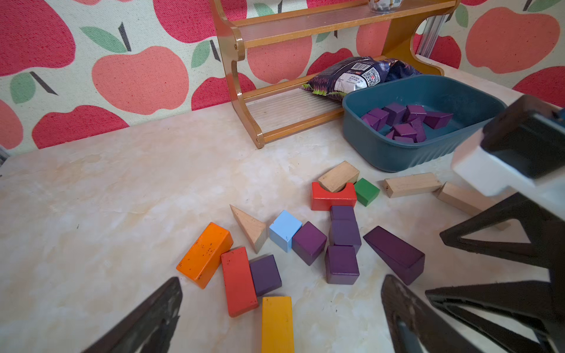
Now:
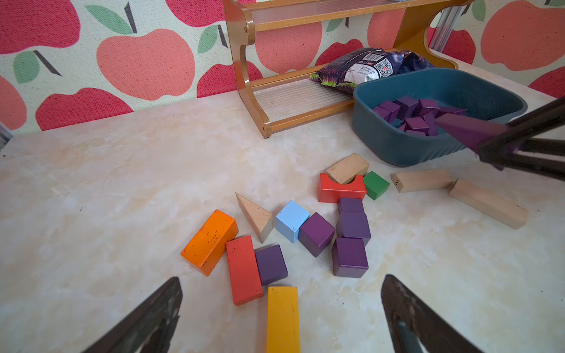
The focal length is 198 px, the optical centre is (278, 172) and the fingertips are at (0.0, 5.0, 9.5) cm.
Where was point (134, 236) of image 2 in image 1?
[130, 251]
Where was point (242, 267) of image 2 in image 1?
[237, 279]
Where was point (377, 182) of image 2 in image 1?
[368, 189]
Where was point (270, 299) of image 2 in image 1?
[264, 310]
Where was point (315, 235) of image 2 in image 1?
[307, 244]
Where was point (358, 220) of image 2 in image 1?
[349, 227]
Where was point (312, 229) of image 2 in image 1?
[304, 238]
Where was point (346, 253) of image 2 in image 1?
[338, 261]
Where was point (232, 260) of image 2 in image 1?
[227, 272]
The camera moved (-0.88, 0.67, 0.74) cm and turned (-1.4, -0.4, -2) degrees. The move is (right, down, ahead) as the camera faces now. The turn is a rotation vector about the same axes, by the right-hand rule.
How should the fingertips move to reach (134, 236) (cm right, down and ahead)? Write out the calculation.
In image 1: (130, 251)
Lens distortion: small
Without the rotation = (130, 251) rotated by (1.4, 0.4, 2) degrees = (131, 240)
Shift in y = 240 - 236 = 4 px, too small to triangulate
Depth by eye ≈ 25.3 cm
Right of the camera ≈ -18.5 cm
Down from the camera ≈ 7.7 cm
Offset = (right, down, depth) - fingertips = (-18.5, 7.7, 25.3) - (0.0, 5.0, 9.5) = (-18.5, 2.7, 15.8) cm
If I closed now, would that point be between the fingertips? no
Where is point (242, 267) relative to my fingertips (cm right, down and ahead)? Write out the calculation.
In image 1: (237, 279)
Lens distortion: small
Without the rotation = (237, 279) rotated by (1.4, 0.4, 2) degrees = (235, 271)
Shift in x = 235 - 242 = -7 px, too small to triangulate
Depth by eye ≈ 21.0 cm
Right of the camera ≈ -3.8 cm
Down from the camera ≈ 9.5 cm
Offset = (right, down, depth) - fingertips = (-3.8, 9.5, 21.0) - (0.0, 5.0, 9.5) = (-3.8, 4.5, 11.5) cm
If I closed now, would that point be between the fingertips? no
